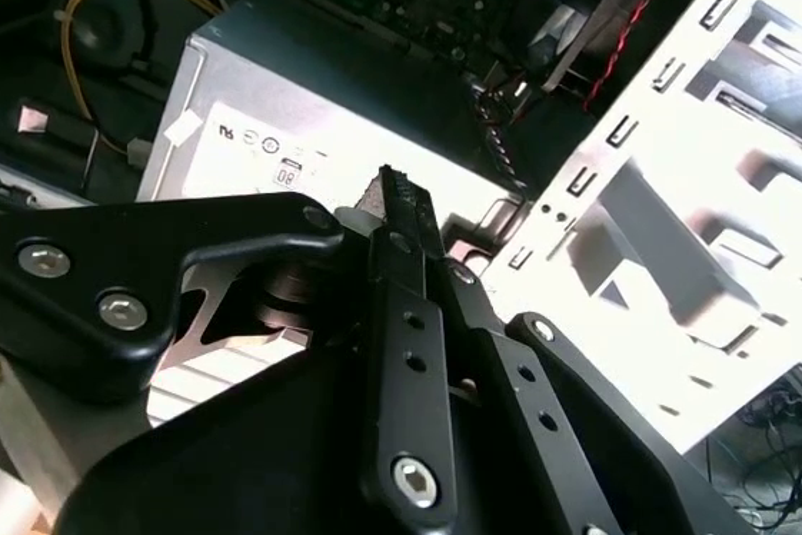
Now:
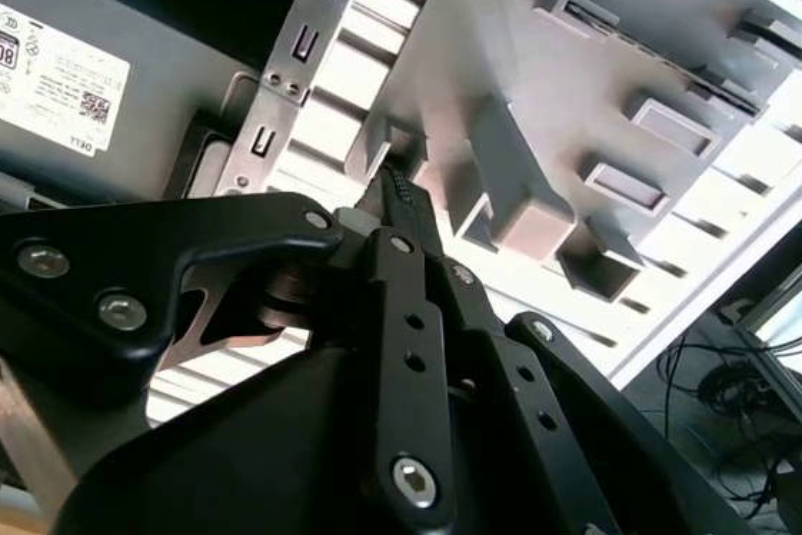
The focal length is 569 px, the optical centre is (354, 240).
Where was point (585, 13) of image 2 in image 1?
[735, 102]
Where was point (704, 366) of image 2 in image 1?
hidden
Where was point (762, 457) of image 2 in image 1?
[788, 466]
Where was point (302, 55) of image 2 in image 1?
[575, 190]
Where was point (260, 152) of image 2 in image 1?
[516, 266]
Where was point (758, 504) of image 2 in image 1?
[783, 513]
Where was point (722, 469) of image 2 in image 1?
[747, 479]
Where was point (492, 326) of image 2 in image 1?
on the gripper
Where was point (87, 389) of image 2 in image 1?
on the gripper
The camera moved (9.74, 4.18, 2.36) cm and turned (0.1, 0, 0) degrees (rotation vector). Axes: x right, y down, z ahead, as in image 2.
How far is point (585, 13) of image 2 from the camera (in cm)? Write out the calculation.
Same point in image 1: (735, 102)
Lens distortion: small
Corrected for the turn = (735, 102) rotated by (-0.1, 0, 0) degrees = (735, 103)
Shift in x = 735 - 585 = 150 px
Pixels from centre = 735 - 354 = 381 px
Depth = (focal length * move right - pixels from centre * move ahead) / shift = (569 * 9.74 - 381 * 2.36) / 150 = (5542.06 - 899.16) / 150 = 4642.9 / 150 = 31.0 cm
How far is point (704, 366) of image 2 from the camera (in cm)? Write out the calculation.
Same point in image 1: hidden, so can't triangulate
Depth ≈ 153.3 cm
